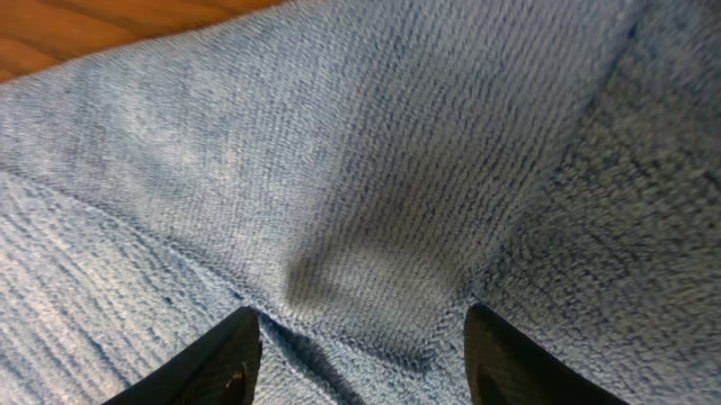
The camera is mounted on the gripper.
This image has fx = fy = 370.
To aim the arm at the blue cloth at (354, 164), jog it 0.0 inches to the left and 1.5 inches up.
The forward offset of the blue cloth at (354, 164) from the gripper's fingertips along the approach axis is 1.0 inches.
